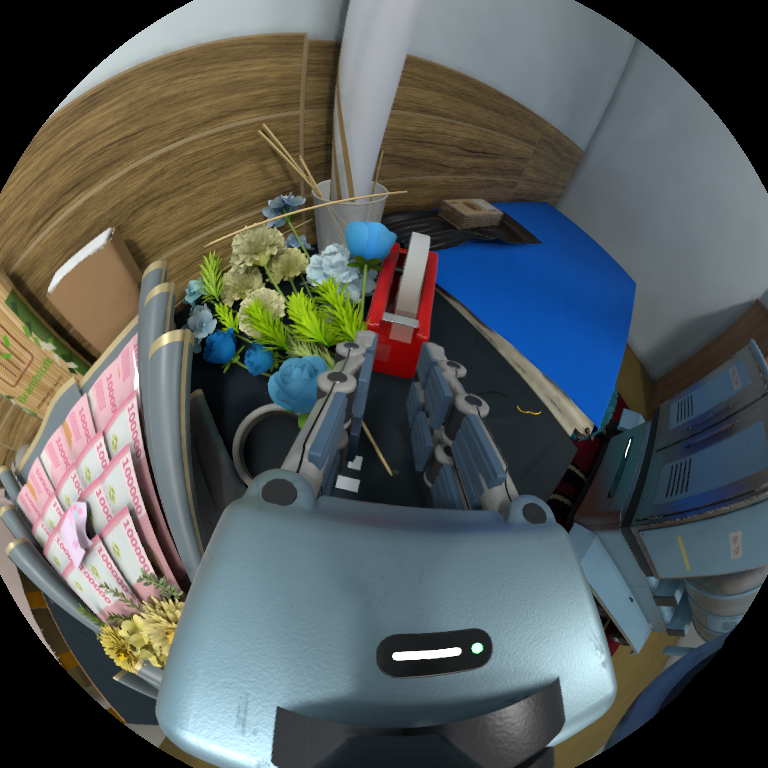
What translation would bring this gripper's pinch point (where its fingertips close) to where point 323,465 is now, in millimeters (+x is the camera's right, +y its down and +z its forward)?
(-21, 20, -84)

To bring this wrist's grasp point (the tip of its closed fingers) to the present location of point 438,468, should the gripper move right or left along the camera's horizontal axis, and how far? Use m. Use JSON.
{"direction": "right", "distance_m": 0.019}

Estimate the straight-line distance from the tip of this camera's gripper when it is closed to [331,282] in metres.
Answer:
0.123

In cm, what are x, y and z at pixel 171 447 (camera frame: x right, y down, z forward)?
(-12.9, 3.9, 11.6)

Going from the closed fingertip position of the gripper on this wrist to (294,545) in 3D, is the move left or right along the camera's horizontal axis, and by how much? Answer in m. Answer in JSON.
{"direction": "left", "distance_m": 0.021}

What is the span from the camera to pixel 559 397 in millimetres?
301

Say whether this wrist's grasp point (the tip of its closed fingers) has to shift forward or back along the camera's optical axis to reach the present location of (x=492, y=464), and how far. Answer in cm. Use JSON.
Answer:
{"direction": "back", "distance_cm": 7.9}

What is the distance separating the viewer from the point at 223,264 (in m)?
0.295

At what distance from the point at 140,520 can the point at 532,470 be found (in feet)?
1.254

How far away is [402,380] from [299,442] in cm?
22.1

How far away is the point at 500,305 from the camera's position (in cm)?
35.4

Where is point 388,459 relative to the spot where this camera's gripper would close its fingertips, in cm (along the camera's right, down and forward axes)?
(-0.1, 7.2, 9.6)

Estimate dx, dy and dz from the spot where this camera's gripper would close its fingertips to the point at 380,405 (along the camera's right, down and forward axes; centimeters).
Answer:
(-0.9, 2.1, 12.0)

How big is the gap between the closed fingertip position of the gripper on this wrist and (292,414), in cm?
13.7

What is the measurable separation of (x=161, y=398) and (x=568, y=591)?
7.75 inches

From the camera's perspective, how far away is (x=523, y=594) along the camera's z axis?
0.032m

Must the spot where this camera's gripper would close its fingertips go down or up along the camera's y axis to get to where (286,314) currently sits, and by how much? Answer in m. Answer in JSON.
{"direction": "up", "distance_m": 0.089}

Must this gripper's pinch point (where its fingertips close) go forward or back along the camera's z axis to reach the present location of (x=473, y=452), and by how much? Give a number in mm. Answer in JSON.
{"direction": "back", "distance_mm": 67}

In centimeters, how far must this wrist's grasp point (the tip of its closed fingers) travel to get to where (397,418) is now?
12.1

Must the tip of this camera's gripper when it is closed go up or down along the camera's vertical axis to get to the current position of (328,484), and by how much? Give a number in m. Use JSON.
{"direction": "down", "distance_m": 0.035}
